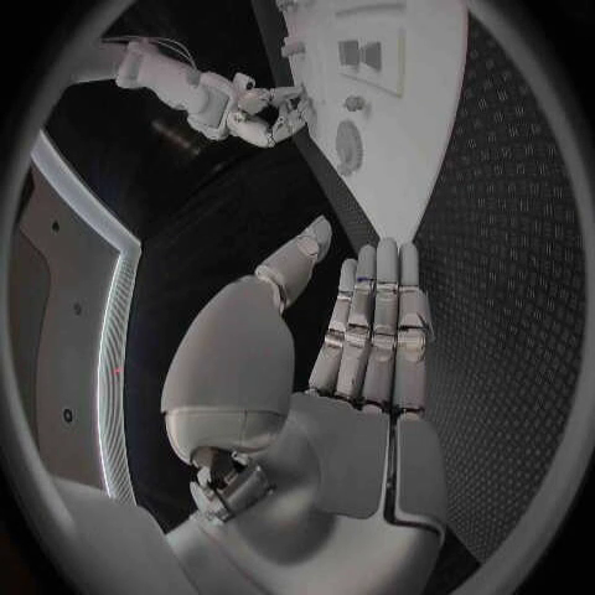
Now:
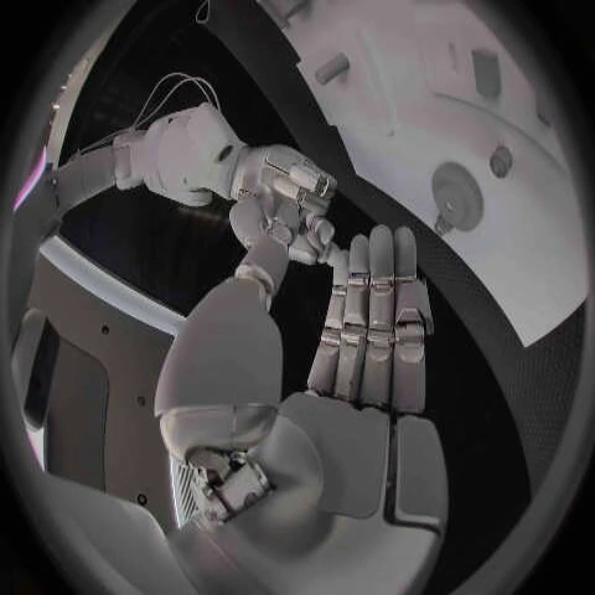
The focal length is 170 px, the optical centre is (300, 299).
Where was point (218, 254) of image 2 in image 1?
[180, 179]
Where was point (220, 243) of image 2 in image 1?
[184, 169]
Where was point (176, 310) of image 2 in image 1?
[125, 224]
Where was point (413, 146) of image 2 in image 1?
[329, 108]
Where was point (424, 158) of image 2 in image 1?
[334, 116]
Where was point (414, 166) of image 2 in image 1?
[330, 123]
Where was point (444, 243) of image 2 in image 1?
[344, 184]
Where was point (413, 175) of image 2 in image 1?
[330, 130]
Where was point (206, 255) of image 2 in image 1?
[167, 177]
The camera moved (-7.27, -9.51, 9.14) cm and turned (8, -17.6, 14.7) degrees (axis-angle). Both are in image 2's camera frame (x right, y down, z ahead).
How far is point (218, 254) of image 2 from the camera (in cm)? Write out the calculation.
Match in image 1: (180, 179)
Lens distortion: too large to triangulate
Estimated depth ≈ 165.7 cm
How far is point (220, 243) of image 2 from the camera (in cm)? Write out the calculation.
Match in image 1: (184, 169)
Lens distortion: too large to triangulate
Estimated depth ≈ 157.2 cm
